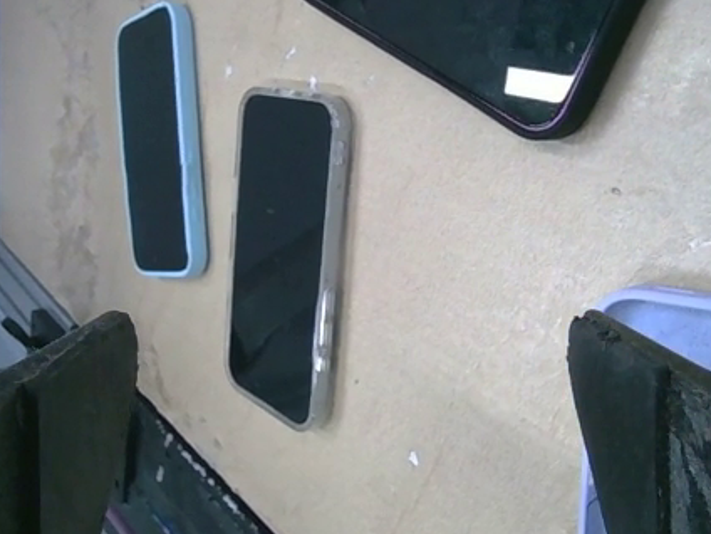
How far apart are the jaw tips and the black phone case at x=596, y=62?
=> About 11 centimetres
